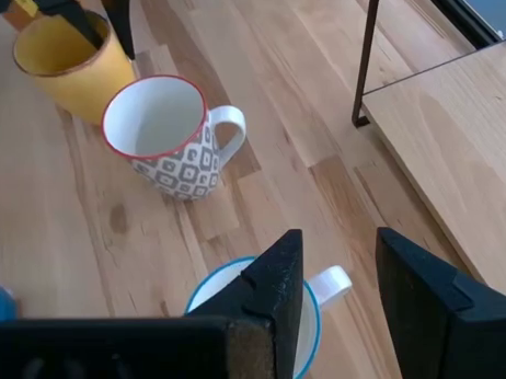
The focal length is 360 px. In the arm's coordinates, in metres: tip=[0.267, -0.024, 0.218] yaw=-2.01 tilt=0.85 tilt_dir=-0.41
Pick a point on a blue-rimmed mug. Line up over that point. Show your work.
Blue-rimmed mug: at (328, 286)
Spot straight below the gripper: (327, 325)
Error right in the picture ≈ -0.001 m
Error up in the picture ≈ 0.015 m
Picture right, in the arm's axes = (cos(yaw), sin(yaw)) = (cos(-2.01), sin(-2.01)) = (-0.425, -0.905)
Picture up, in the arm's axes = (-sin(yaw), cos(yaw)) = (0.905, -0.425)
Move = error right × picture right + error up × picture up = -0.001 × (-0.425, -0.905) + 0.015 × (0.905, -0.425) = (0.014, -0.005) m
Goal = tip + move = (0.267, -0.024) + (0.014, -0.005) = (0.281, -0.029) m
Distance to move = √(0.014² + (-0.005)²) = 0.015 m
Lined up before moving (within 0.02 m)? 0.015 < 0.02, so yes
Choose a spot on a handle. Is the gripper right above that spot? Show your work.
Handle: at (226, 114)
Spot straight below the gripper: (327, 325)
Error right in the picture ≈ -0.083 m
Error up in the picture ≈ 0.155 m
Picture right, in the arm's axes = (cos(yaw), sin(yaw)) = (cos(-2.01), sin(-2.01)) = (-0.425, -0.905)
Picture up, in the arm's axes = (-sin(yaw), cos(yaw)) = (0.905, -0.425)
Move = error right × picture right + error up × picture up = -0.083 × (-0.425, -0.905) + 0.155 × (0.905, -0.425) = (0.176, 0.009) m
Goal = tip + move = (0.267, -0.024) + (0.176, 0.009) = (0.443, -0.015) m
Distance to move = √(0.176² + 0.009²) = 0.176 m
Lined up (within 0.02 m)? 0.176 ≥ 0.02, so no
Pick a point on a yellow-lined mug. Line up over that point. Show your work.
Yellow-lined mug: at (82, 72)
Spot straight below the gripper: (327, 325)
Error right in the picture ≈ -0.217 m
Error up in the picture ≈ 0.201 m
Picture right, in the arm's axes = (cos(yaw), sin(yaw)) = (cos(-2.01), sin(-2.01)) = (-0.425, -0.905)
Picture up, in the arm's axes = (-sin(yaw), cos(yaw)) = (0.905, -0.425)
Move = error right × picture right + error up × picture up = -0.217 × (-0.425, -0.905) + 0.201 × (0.905, -0.425) = (0.274, 0.111) m
Goal = tip + move = (0.267, -0.024) + (0.274, 0.111) = (0.541, 0.087) m
Distance to move = √(0.274² + 0.111²) = 0.296 m
Lined up before moving (within 0.02 m)? 0.296 ≥ 0.02, so no
